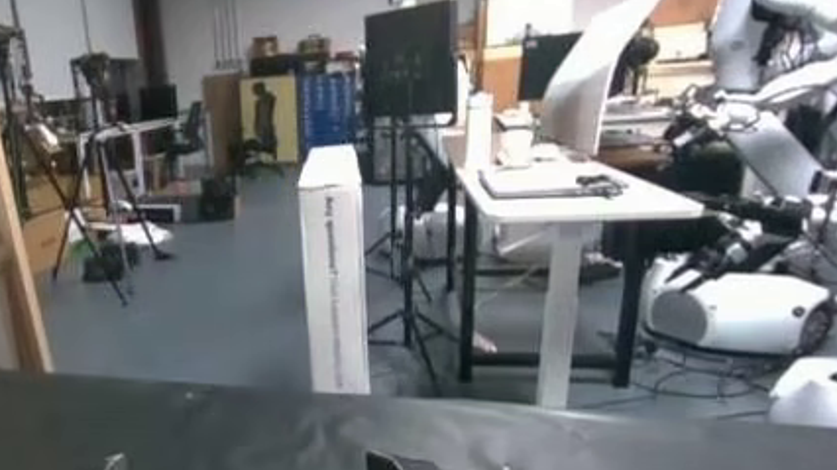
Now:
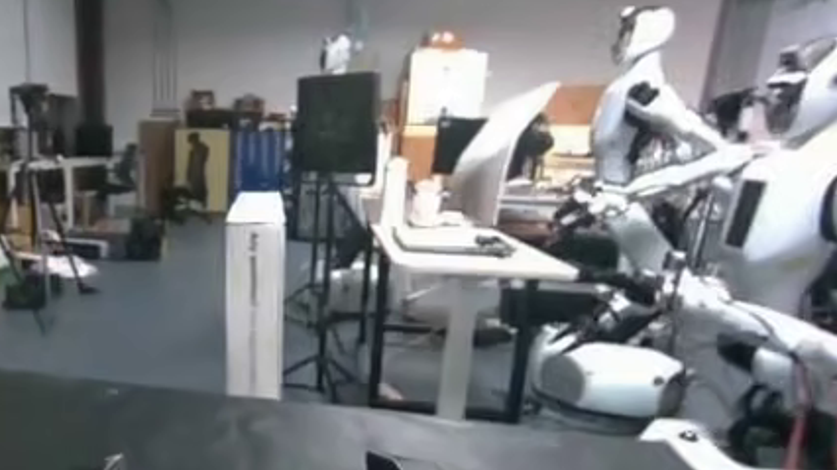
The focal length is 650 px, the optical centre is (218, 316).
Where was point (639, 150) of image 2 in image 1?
[771, 48]
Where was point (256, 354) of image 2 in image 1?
[338, 323]
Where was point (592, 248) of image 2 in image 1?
[710, 166]
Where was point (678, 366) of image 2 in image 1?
[824, 293]
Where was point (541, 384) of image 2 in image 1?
[655, 323]
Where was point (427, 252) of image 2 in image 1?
[520, 198]
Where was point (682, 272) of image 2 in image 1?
[836, 194]
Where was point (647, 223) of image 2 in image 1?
[781, 133]
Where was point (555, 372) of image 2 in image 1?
[670, 309]
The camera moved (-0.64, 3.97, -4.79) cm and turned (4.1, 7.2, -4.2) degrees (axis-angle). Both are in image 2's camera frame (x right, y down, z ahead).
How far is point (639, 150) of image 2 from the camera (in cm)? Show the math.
In image 1: (771, 48)
Lens distortion: small
Without the rotation = (771, 48) rotated by (-4.1, -7.2, 4.2) degrees = (647, 156)
Disparity in x = 647 - 639 = 8 px, too small to triangulate
Depth by eye: about 262.1 cm
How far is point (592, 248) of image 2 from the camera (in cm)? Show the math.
In image 1: (710, 166)
Lens distortion: small
Without the rotation = (710, 166) rotated by (-4.1, -7.2, 4.2) degrees = (594, 254)
Disparity in y = 254 - 248 = 6 px, too small to triangulate
Depth by eye: about 266.9 cm
